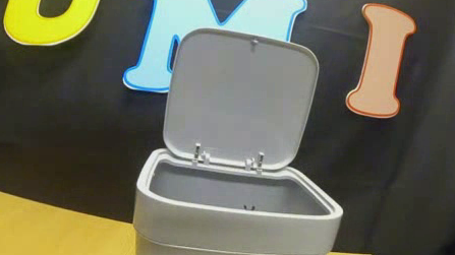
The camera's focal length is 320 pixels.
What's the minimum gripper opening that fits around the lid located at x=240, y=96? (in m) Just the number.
0.184
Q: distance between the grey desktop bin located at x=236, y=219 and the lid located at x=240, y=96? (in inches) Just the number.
8.0
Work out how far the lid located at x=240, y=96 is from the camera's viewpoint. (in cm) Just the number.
40.4
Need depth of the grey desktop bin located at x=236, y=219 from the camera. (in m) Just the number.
0.270
